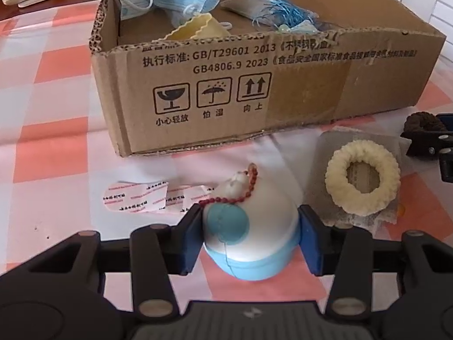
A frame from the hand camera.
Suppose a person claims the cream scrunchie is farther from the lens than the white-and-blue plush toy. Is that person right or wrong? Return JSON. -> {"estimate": "right"}
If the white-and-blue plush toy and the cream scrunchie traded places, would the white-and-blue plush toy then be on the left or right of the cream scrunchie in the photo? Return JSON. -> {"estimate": "right"}
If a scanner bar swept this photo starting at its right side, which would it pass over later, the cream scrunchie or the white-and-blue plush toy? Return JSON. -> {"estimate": "the white-and-blue plush toy"}
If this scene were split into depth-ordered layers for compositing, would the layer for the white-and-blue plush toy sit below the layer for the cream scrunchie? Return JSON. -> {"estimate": "no"}
